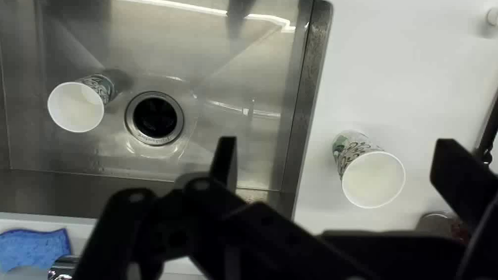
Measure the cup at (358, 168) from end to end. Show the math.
Actual span ~ 11.5 cm
Endpoints: (332, 150), (396, 195)
Span in pixels = sqrt((396 - 332)**2 + (195 - 150)**2) = 78 px
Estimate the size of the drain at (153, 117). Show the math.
Actual span ~ 11.4 cm
Endpoints: (127, 108), (182, 128)
Span in pixels = sqrt((182 - 127)**2 + (128 - 108)**2) = 59 px
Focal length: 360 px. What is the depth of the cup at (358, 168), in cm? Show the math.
Distance from the camera = focal length * actual span / span in pixels = 360 * 11.5 / 78 = 53.1 cm
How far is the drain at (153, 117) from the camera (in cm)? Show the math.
Distance from the camera = focal length * actual span / span in pixels = 360 * 11.4 / 59 = 69.6 cm
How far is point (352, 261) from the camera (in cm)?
7.6
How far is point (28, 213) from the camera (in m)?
0.630
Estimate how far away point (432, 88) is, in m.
0.581
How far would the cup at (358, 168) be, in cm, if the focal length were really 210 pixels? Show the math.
Distance from the camera = focal length * actual span / span in pixels = 210 * 11.5 / 78 = 31.0 cm
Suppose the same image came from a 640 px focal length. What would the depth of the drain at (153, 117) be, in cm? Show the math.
Distance from the camera = focal length * actual span / span in pixels = 640 * 11.4 / 59 = 123.7 cm
